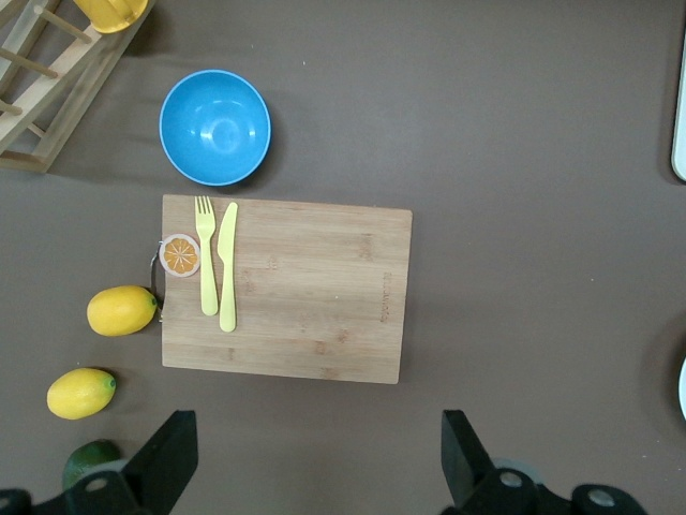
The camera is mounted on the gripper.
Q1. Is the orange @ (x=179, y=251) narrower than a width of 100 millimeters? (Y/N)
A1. Y

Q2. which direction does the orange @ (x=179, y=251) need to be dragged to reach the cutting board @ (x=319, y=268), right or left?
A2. right

